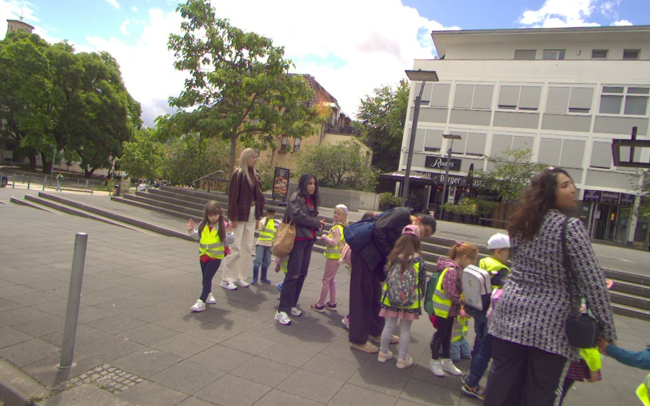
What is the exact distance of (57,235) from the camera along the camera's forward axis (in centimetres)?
817

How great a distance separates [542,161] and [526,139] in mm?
1770

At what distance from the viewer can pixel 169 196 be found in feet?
48.0

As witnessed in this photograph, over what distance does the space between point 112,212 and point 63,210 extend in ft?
6.76

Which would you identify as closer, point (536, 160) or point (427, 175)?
point (536, 160)

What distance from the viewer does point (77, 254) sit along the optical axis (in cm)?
662

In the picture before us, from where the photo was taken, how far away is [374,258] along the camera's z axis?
3699 millimetres

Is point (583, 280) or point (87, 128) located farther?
point (87, 128)

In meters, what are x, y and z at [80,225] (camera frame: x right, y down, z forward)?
(-6.02, 0.54, 10.08)

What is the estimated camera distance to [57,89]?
154ft

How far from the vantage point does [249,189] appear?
5.50 m

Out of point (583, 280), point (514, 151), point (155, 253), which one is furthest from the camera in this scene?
point (514, 151)

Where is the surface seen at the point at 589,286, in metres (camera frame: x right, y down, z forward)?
(1.32, 0.40, 2.11)

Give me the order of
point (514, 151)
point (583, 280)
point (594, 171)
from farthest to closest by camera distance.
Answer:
point (594, 171)
point (514, 151)
point (583, 280)

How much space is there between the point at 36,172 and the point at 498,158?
5630cm

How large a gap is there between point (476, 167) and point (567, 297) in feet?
96.4

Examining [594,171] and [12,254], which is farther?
[594,171]

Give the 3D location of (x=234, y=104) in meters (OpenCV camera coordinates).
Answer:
(-3.65, -3.80, 16.63)

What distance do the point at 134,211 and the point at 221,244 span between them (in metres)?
9.39

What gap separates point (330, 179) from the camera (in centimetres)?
2911

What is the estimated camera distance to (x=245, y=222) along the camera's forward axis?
553cm

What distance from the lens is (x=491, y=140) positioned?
2961cm

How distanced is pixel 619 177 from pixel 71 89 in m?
54.2
